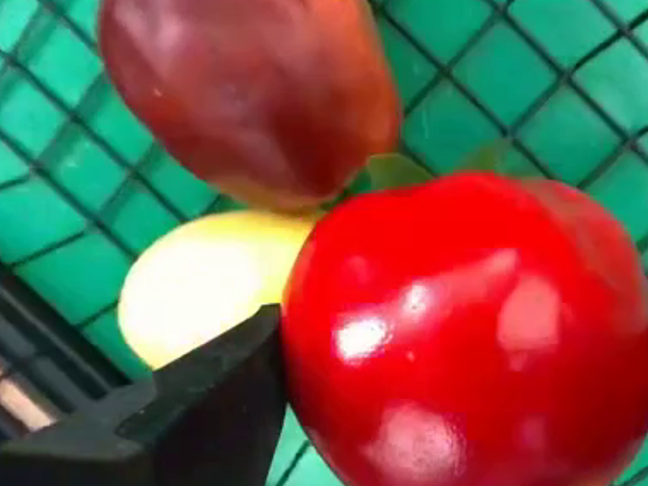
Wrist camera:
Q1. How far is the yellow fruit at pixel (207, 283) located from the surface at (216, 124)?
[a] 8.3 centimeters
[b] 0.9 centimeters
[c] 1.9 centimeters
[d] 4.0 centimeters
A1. [d] 4.0 centimeters

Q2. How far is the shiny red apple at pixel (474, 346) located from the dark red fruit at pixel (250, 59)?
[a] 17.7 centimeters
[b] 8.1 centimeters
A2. [b] 8.1 centimeters

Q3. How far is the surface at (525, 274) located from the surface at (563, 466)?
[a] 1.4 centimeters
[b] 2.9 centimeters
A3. [b] 2.9 centimeters

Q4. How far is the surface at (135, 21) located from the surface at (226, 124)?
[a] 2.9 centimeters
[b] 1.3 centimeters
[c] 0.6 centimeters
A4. [a] 2.9 centimeters

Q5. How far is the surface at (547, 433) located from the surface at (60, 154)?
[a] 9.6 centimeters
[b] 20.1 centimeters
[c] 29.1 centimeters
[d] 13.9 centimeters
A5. [b] 20.1 centimeters

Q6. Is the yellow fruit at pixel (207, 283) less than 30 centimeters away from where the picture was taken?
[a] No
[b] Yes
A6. [b] Yes

